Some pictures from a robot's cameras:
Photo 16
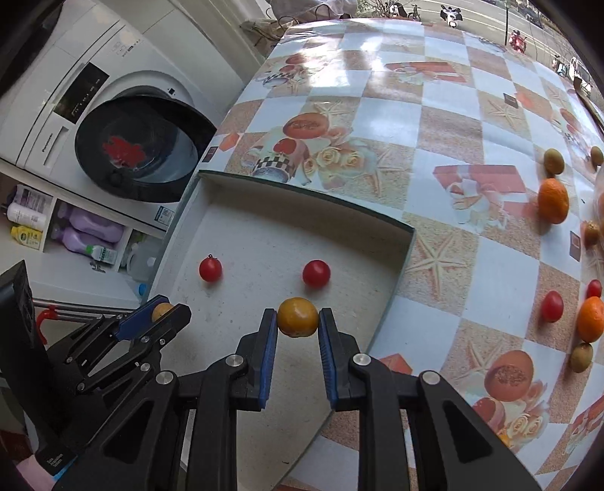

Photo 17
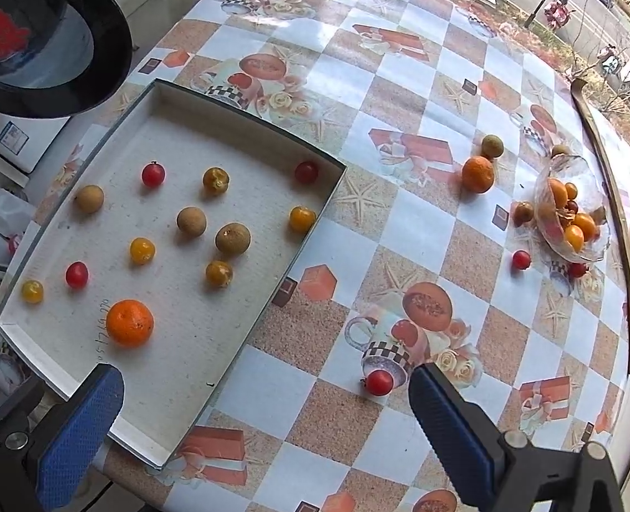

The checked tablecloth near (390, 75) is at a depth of 0.353 metres.
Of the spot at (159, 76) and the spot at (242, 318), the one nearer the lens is the spot at (242, 318).
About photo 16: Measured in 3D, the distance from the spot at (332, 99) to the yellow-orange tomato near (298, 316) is 0.235 metres.
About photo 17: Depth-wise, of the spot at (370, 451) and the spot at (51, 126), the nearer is the spot at (370, 451).
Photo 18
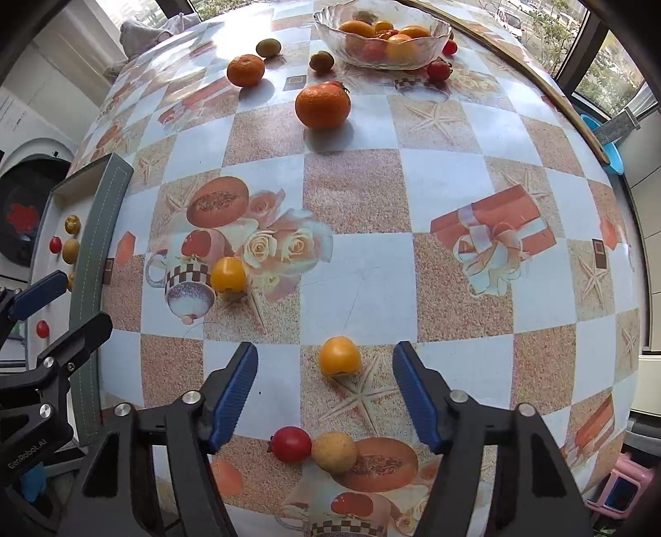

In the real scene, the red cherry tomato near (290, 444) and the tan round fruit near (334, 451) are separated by 0.023 metres, point to point.
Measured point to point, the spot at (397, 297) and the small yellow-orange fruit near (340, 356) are 0.047 metres apart.
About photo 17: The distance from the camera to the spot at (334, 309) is 0.285 metres.
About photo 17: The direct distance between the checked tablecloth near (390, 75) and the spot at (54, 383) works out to 0.465 metres.
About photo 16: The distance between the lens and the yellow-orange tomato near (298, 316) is 0.110 metres.
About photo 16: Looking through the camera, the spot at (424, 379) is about 0.062 metres away.
